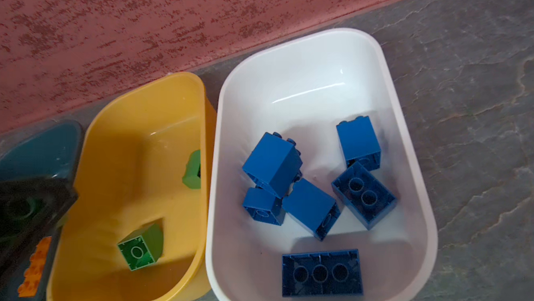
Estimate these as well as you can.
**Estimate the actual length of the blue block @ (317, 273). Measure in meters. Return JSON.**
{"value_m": 0.063}

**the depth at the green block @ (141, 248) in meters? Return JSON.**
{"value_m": 0.282}

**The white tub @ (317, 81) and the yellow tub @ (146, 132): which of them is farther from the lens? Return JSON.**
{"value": "yellow tub"}

